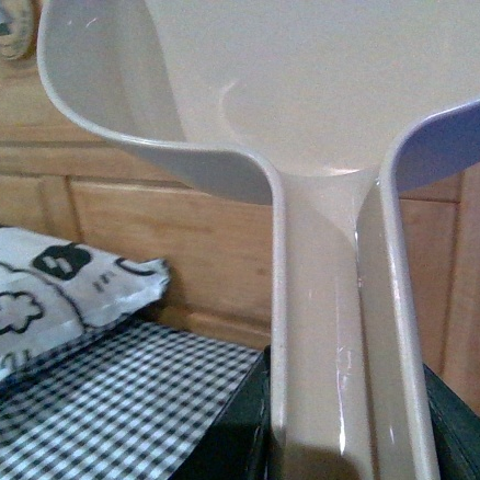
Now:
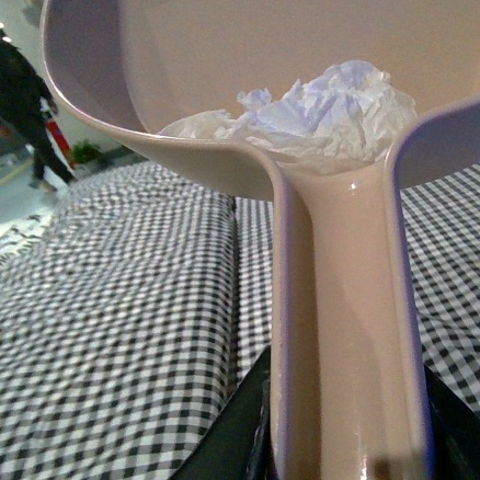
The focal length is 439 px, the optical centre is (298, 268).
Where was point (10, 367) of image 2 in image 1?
out of view
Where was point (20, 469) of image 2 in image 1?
out of view
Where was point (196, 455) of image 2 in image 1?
on the gripper
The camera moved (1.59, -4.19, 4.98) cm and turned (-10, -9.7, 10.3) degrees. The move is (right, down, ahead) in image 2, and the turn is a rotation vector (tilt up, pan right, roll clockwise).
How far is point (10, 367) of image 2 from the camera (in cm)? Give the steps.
In image 1: out of view, so can't triangulate
Estimated depth ≈ 55.9 cm
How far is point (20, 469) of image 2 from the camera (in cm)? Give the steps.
In image 1: out of view, so can't triangulate
Estimated depth ≈ 42.0 cm
